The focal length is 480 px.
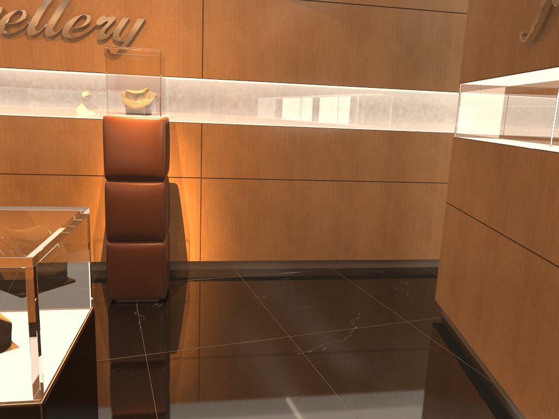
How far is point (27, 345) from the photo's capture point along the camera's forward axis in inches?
45.7

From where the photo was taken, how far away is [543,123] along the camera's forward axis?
2441 millimetres

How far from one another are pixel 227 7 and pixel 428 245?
311 centimetres

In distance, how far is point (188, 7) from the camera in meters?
4.29

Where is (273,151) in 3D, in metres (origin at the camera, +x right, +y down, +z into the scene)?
(-0.06, -0.56, 4.68)

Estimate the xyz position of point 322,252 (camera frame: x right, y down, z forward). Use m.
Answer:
(0.44, 0.44, 4.97)

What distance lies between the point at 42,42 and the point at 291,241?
2884 mm

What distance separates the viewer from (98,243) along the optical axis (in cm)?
458

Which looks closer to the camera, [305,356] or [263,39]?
[305,356]

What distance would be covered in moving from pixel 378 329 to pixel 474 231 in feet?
3.37

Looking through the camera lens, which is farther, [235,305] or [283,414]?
[235,305]

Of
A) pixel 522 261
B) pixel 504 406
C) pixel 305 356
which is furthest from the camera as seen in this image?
pixel 305 356

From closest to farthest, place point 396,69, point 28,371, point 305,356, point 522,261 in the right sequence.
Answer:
1. point 28,371
2. point 522,261
3. point 305,356
4. point 396,69

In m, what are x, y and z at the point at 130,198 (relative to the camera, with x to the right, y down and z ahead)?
(-1.15, -0.08, 3.75)

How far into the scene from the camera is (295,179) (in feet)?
15.6

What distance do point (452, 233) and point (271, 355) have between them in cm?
165

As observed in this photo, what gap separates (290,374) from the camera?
298cm

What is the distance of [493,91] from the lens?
3062 millimetres

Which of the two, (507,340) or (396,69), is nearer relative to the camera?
(507,340)

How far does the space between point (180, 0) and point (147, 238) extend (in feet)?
6.96

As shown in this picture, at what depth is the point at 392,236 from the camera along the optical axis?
199 inches

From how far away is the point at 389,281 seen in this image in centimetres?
475

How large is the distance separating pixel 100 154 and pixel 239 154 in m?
1.27
